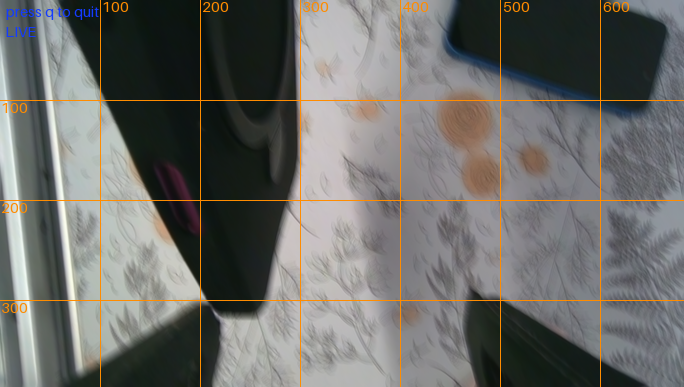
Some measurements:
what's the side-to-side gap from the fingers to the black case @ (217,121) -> left: 2.5 centimeters
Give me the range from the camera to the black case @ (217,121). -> 6.3 centimeters
